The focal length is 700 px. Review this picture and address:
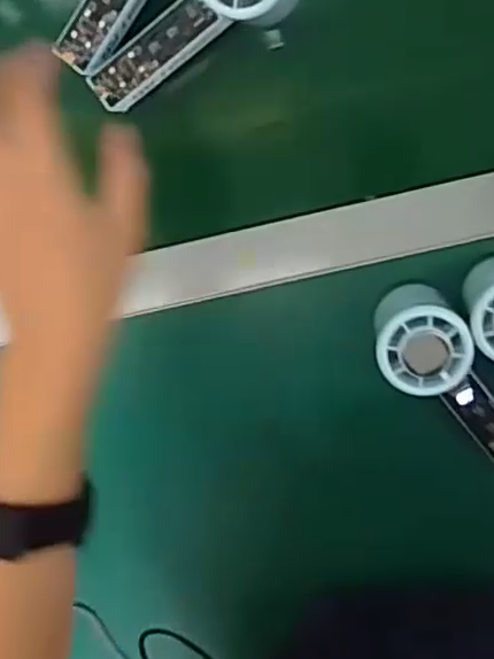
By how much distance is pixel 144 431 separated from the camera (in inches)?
21.97

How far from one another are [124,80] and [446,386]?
28.1 cm

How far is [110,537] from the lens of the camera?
540 mm

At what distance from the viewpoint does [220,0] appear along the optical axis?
1.319ft

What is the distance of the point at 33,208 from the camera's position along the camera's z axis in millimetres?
337

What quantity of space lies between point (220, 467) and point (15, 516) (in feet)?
0.794

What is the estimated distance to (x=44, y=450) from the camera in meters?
0.339

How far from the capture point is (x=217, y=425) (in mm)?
569

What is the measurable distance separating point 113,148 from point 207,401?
257mm

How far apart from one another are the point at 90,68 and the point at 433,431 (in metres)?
0.355

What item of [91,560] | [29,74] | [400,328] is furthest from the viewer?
[91,560]

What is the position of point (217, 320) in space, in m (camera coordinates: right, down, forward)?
(-0.022, -0.010, 0.566)

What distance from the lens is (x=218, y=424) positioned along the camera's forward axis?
57.0cm

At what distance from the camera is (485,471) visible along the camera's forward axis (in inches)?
20.34

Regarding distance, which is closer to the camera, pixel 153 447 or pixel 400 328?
pixel 400 328

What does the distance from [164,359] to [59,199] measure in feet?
0.793

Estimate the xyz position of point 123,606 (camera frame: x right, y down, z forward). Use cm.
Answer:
(-8.3, 18.8, 53.1)

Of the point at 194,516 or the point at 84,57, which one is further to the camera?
the point at 194,516

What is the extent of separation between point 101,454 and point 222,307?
0.457 ft

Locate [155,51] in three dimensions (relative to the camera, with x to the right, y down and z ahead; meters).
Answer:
(-0.057, -0.177, 0.432)

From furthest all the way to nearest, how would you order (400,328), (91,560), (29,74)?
1. (91,560)
2. (400,328)
3. (29,74)

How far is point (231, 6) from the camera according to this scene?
40.2 cm

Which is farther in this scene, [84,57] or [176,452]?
[176,452]
